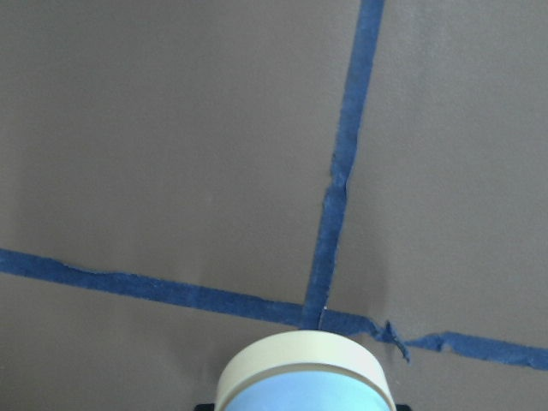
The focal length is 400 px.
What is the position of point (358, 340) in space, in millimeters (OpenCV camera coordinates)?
(37, 59, 176)

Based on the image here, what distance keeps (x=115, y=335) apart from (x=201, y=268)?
4.7 centimetres

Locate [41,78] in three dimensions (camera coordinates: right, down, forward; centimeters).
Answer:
(-9.8, -5.5, 16.7)

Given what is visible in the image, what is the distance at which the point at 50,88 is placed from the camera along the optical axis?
0.167 metres

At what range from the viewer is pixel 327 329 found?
0.575 feet

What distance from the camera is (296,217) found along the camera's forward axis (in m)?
0.173

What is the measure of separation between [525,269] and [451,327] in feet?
0.138

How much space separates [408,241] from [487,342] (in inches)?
2.33

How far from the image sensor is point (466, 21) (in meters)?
0.173

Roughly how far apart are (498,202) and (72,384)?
20.3 centimetres

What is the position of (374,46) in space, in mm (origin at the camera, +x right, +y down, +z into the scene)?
(43, -70, 172)

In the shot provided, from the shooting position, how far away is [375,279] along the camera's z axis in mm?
175

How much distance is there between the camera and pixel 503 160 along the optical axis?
0.577ft

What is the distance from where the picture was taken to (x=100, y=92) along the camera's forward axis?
16.8 cm

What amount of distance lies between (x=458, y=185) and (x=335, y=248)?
2.41 inches

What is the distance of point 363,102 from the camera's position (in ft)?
0.566

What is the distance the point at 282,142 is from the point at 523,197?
0.110m

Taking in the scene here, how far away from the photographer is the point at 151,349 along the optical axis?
17.2 centimetres
